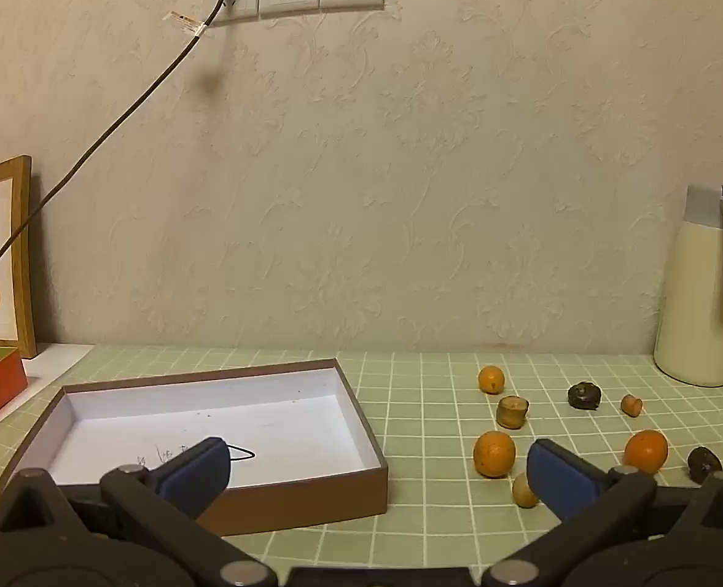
Tell me the distance from the viewpoint to pixel (11, 293).
A: 39.0cm
B: 62.4cm
=> B: 62.4cm
how far is it pixel (706, 493) to pixel (111, 365)
A: 69.0cm
B: 145.2cm
=> A: 69.0cm
Which is nearer to us in this shot, pixel (706, 493) or pixel (601, 391)?
A: pixel (601, 391)
B: pixel (706, 493)
=> B: pixel (706, 493)
Work out how far pixel (437, 470) is from the camera's viewpoint.
A: 75.8cm
B: 302.4cm
C: 151.4cm
D: 37.9cm
=> D: 37.9cm
Pixel (132, 441) vs pixel (551, 225), which is nearer the lens?
A: pixel (132, 441)
B: pixel (551, 225)
=> A: pixel (132, 441)
